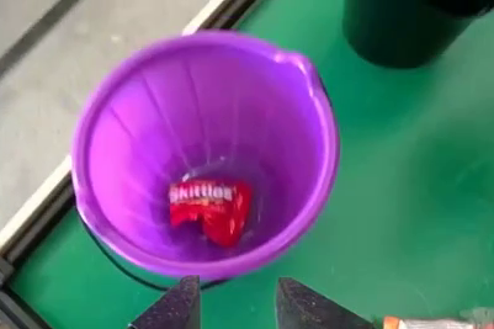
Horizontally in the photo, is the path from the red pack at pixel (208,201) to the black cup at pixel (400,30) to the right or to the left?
right

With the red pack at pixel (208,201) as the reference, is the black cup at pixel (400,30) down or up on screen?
up

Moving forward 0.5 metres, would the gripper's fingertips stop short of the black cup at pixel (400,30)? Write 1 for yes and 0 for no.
0

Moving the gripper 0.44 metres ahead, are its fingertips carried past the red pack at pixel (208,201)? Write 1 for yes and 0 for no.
1

